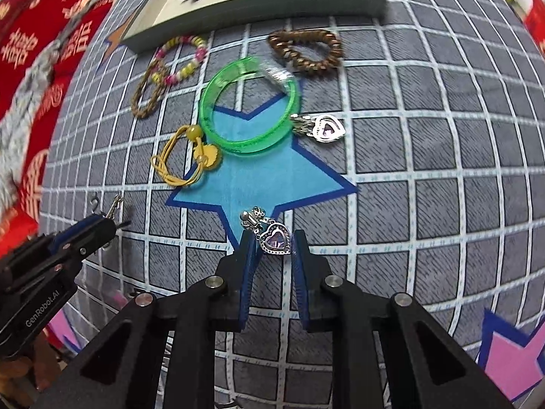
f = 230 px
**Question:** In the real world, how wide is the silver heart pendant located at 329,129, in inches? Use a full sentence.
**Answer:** The breadth of the silver heart pendant located at 329,129 is about 0.8 in.

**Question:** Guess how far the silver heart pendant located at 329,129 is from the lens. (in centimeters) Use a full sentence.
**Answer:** In camera coordinates, the silver heart pendant located at 329,129 has a depth of 14.1 cm.

